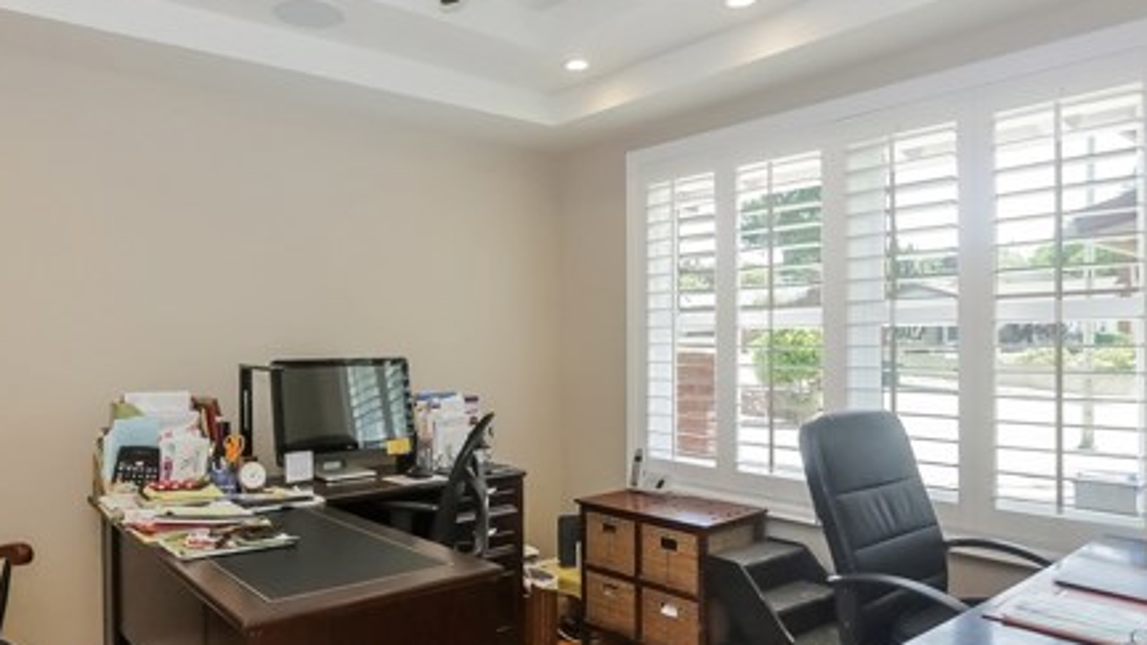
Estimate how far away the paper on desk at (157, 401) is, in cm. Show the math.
Edge pixels: (124, 402), (192, 402)
Real size ≈ 24.9 cm
Size in the image = 192 - 124 = 68 px
Focal length ≈ 780 px
Depth = focal length × real size / size in the image = 780 × 24.9 / 68 = 285.6 cm
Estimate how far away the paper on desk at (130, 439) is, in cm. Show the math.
Edge pixels: (112, 420), (112, 479)
Real size ≈ 20.1 cm
Size in the image = 479 - 420 = 59 px
Depth = focal length × real size / size in the image = 780 × 20.1 / 59 = 265.7 cm
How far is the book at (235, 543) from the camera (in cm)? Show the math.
Edge pixels: (160, 548), (294, 535)
Real size ≈ 36.8 cm
Size in the image = √((294 - 160)² + (548 - 535)²) = 135 px
Depth = focal length × real size / size in the image = 780 × 36.8 / 135 = 212.6 cm
